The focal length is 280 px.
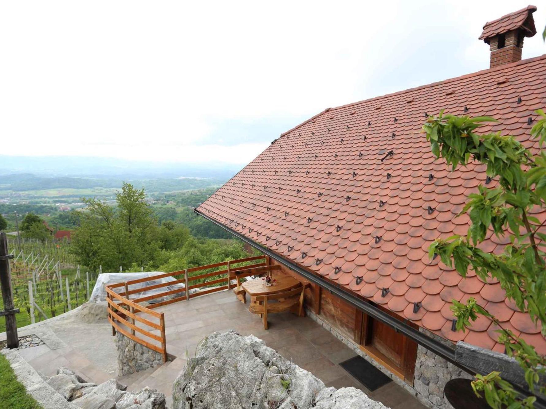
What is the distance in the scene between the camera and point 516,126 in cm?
397

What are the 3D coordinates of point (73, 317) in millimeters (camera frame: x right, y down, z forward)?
(-7218, 4095, 10070)

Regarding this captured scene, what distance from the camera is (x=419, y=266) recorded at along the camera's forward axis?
3.19 meters

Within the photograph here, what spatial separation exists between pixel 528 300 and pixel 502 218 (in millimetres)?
452

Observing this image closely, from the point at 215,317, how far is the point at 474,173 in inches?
235

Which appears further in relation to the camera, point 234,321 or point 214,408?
point 234,321

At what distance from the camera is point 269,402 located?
289 cm

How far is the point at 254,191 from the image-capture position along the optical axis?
26.1ft

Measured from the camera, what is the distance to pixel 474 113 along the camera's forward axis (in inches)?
188

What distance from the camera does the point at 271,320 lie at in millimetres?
6372

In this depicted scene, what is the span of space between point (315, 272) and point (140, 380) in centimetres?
420

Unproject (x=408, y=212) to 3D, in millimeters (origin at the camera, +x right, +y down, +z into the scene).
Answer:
(1863, 110, 3927)

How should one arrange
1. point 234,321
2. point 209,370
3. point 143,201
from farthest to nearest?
point 143,201
point 234,321
point 209,370

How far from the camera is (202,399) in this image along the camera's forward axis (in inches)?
125

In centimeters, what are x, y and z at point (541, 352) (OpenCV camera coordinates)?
(192, 106, 206)

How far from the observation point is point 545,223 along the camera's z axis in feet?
8.85

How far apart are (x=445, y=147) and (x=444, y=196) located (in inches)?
106

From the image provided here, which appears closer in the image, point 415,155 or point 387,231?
point 387,231

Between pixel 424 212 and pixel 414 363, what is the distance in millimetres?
2071

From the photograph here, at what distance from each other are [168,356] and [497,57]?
9231 millimetres

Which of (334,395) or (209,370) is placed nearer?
(334,395)

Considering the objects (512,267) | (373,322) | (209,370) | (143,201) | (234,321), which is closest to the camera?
(512,267)

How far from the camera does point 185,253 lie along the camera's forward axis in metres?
26.3
